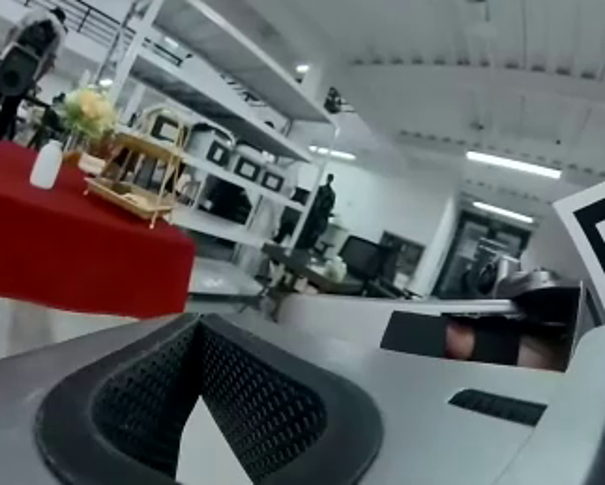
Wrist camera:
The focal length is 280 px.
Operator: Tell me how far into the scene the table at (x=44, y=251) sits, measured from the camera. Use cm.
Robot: 42.7 centimetres
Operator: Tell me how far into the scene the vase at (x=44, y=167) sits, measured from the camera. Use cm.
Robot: 46.6 centimetres
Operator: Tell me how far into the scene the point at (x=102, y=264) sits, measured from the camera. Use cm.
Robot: 54.5 centimetres
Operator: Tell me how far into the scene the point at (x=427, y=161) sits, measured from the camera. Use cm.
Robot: 558.5 centimetres
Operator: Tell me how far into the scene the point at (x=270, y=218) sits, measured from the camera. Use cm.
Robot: 293.6 centimetres
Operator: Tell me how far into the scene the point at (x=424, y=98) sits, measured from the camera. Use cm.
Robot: 342.2 centimetres
